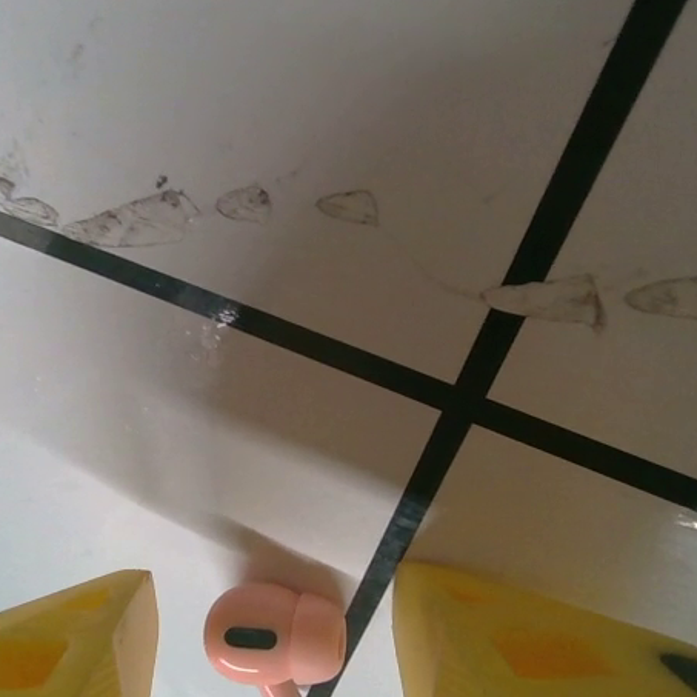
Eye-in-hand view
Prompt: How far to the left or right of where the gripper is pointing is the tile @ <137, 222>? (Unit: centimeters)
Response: Left 2 cm.

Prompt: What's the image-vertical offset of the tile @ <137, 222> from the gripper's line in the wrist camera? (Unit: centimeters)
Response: Up 5 cm.

